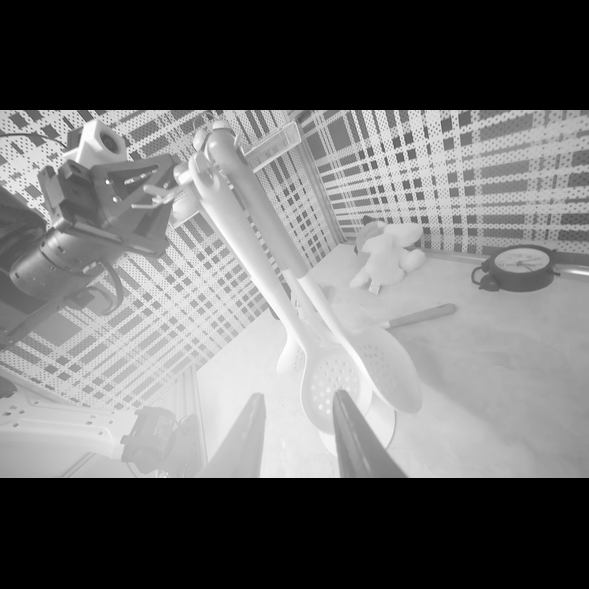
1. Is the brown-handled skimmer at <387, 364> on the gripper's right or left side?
Right
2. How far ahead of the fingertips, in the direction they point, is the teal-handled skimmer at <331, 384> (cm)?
~12.9 cm
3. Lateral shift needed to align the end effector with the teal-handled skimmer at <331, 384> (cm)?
Right 4.5 cm
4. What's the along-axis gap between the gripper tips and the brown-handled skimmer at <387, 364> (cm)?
~13.3 cm
